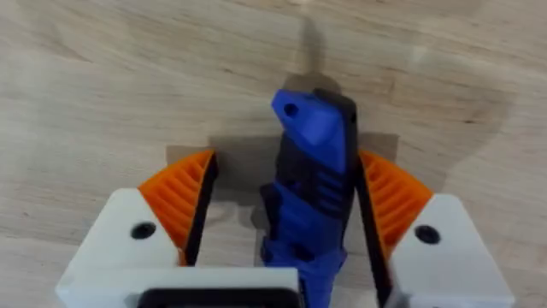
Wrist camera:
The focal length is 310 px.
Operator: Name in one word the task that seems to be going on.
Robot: Grasping
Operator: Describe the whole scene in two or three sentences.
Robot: A gripper with white and orange fingers with black inner edges reaches over a pale wood-grained surface. A blue and black object lies between the two fingers. Soft shadows fall on the surface around it.
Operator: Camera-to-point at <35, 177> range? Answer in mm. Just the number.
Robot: 199
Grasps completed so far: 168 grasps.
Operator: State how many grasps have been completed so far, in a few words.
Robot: 168 grasps
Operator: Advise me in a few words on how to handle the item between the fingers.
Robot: Grip it firmly by its sides.
